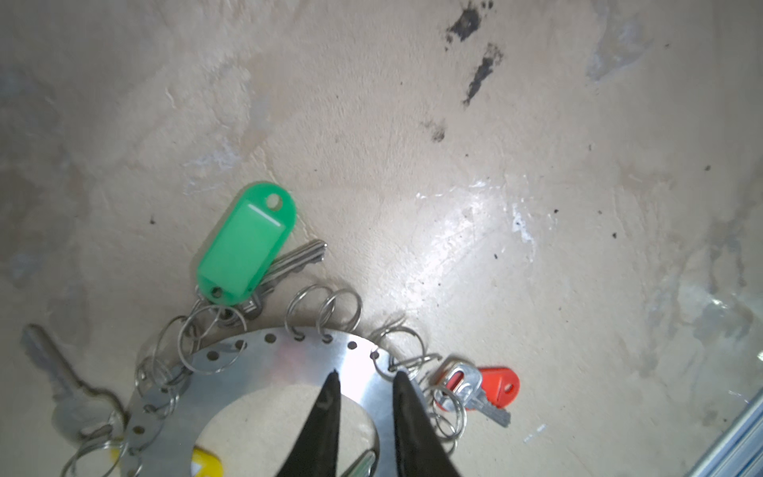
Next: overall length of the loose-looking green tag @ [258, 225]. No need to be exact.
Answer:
5 centimeters
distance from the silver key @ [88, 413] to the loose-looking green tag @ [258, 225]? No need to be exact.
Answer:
10 centimeters
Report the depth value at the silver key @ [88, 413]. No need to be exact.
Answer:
11 centimeters
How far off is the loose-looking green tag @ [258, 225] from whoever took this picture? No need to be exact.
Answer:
10 centimeters
